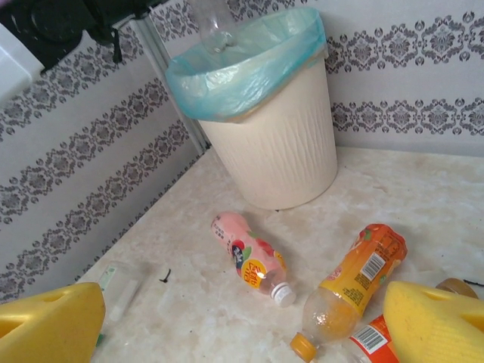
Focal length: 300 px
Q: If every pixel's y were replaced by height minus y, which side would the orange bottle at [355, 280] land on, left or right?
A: Right.
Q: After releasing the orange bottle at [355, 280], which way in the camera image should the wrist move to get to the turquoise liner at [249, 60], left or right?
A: Left.
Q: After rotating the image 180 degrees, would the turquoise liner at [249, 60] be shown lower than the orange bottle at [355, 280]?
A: Yes.
